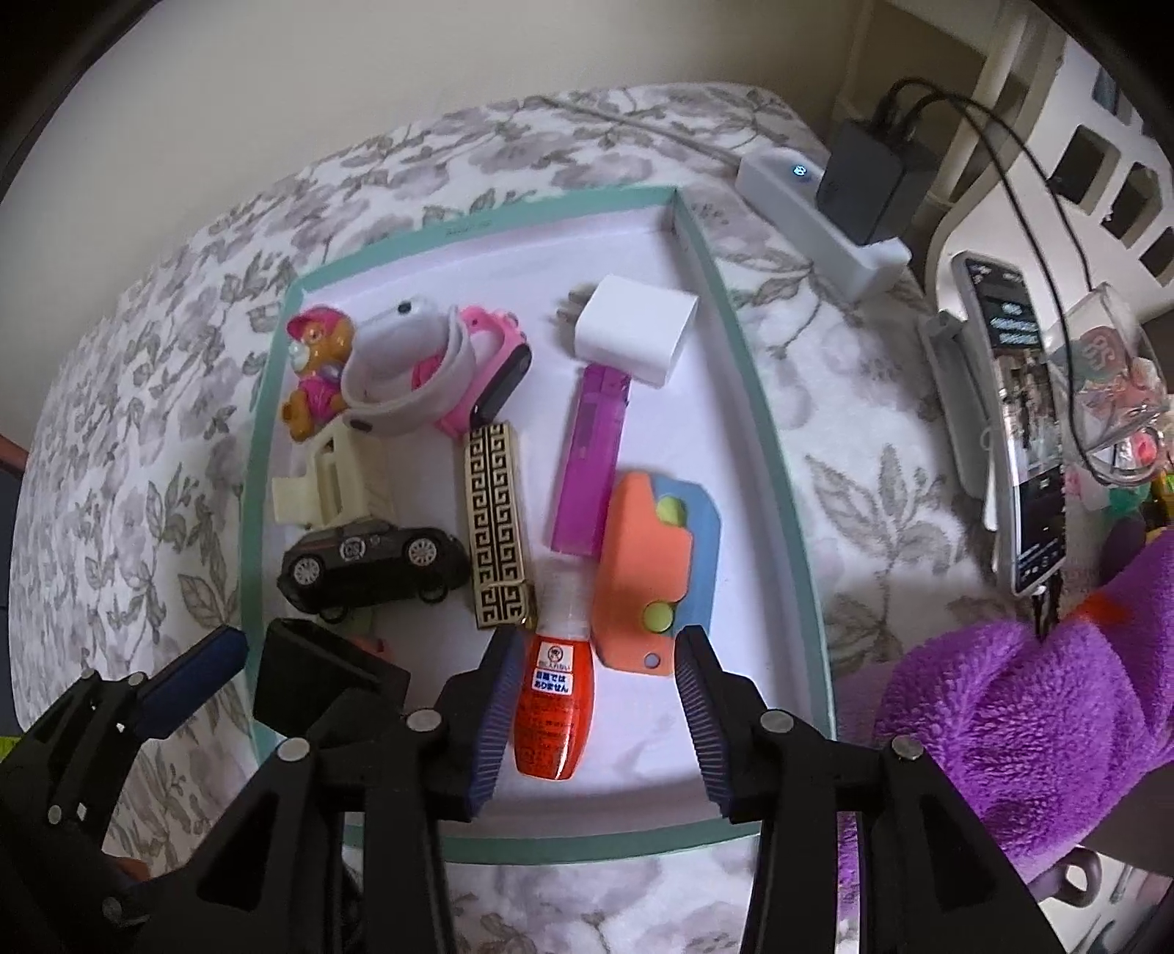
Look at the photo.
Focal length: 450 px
Prompt: Which vertical edge of the frame is not the closest one to the black toy car, right or left?
Response: right

Prompt: Suppose the image is a map with north at the bottom. Is the black toy car north of the white charger cube located at column 629, row 329?
Response: yes

Prompt: If I flick the black toy car sideways toward whichever left-or-right border of the image is farthest, does it go right or left?
Response: right

